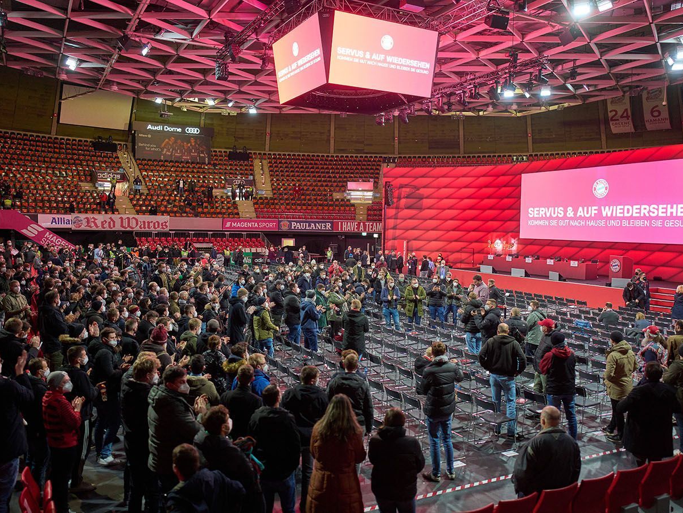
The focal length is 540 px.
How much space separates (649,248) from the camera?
18879 millimetres

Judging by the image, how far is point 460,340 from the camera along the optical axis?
38.0 ft

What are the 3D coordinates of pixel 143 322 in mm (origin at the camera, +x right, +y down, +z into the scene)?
(-2650, 879, 7214)

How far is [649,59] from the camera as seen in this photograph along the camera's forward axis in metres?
21.0

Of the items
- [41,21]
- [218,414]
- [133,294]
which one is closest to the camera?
[218,414]

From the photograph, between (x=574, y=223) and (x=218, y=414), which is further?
(x=574, y=223)

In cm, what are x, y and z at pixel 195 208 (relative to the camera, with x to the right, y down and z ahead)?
(-795, -262, 2937)

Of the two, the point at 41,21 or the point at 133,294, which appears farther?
the point at 41,21

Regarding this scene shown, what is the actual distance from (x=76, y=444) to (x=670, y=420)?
5.26 metres

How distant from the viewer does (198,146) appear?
34081mm

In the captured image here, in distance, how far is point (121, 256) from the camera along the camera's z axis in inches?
760

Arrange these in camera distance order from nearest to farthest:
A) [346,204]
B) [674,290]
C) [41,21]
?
[674,290]
[41,21]
[346,204]

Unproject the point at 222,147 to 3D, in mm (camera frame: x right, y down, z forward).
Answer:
(-7827, -7155, 35418)

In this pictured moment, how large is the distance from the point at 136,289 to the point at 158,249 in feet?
38.1

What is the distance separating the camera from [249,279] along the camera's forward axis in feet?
41.8

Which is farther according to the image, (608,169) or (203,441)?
(608,169)

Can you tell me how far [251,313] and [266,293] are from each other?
7.44 feet

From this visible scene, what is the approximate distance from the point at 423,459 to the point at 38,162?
29826 millimetres

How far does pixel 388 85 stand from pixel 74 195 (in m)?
19.3

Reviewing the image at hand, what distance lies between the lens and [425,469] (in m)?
5.83

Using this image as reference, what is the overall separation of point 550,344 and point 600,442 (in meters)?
1.33

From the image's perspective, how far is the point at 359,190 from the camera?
109 feet

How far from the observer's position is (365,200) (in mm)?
33305
